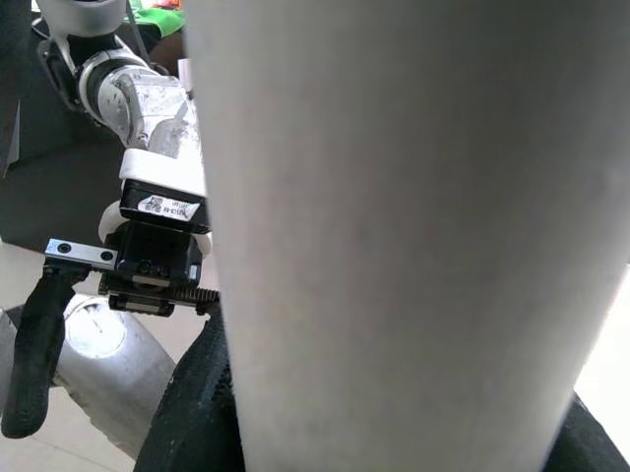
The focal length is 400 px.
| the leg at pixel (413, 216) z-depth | 5 centimeters |
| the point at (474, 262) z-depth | 5 centimeters |
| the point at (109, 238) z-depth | 22 centimeters |
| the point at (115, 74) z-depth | 29 centimeters |
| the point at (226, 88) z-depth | 5 centimeters |
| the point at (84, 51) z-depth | 32 centimeters |
